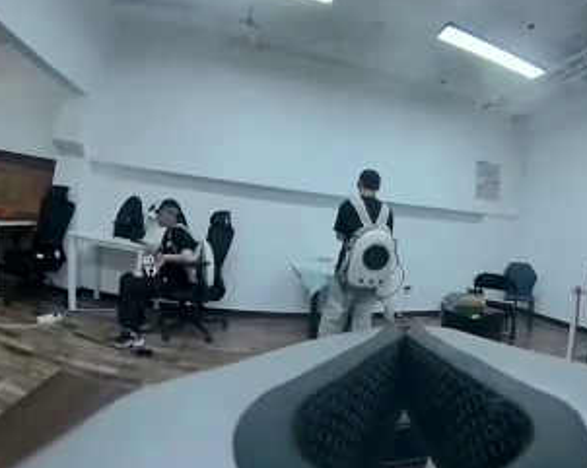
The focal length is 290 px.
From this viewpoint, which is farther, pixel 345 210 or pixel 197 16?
pixel 197 16

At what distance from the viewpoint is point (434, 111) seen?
3.602 m

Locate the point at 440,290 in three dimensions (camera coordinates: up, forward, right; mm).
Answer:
(-873, 3825, 2012)

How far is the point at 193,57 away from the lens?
136.61 inches

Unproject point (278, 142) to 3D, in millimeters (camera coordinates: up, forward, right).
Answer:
(1107, 3599, -213)

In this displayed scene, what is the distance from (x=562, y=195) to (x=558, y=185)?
170 mm

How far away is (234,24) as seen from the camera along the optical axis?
322.3 cm

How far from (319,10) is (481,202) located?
11.426ft

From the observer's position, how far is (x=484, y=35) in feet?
8.024

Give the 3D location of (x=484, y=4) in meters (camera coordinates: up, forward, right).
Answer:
(2.409, 2.009, 1.832)

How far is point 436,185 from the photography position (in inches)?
144.83

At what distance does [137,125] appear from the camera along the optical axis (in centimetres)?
351.6

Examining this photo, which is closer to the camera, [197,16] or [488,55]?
[488,55]

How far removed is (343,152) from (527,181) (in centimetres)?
305.7

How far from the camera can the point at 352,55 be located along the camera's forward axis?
331.1 centimetres

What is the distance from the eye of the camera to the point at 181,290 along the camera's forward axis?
2.926 m

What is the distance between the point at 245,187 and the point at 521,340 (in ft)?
12.347

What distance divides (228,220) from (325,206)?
117.9 centimetres

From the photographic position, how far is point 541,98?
120.22 inches

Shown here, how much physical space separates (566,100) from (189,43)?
5413 mm
